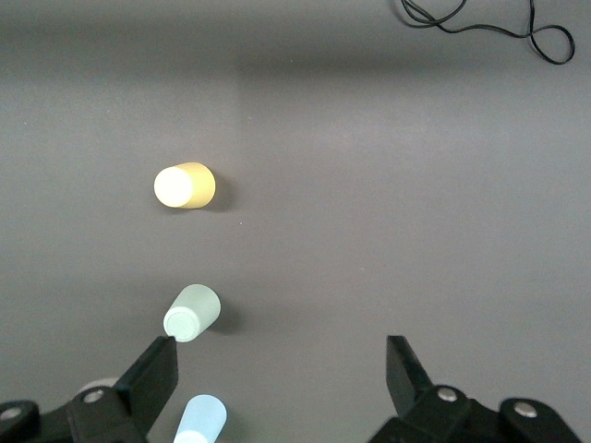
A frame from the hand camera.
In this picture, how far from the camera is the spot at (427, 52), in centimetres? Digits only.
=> 55.1
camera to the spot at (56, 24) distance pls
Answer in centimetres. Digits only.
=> 56.2
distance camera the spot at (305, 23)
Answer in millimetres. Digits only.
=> 551
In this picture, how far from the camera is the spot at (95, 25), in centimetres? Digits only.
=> 56.0
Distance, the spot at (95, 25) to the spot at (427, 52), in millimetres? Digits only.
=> 523
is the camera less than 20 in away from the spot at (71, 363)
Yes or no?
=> No.
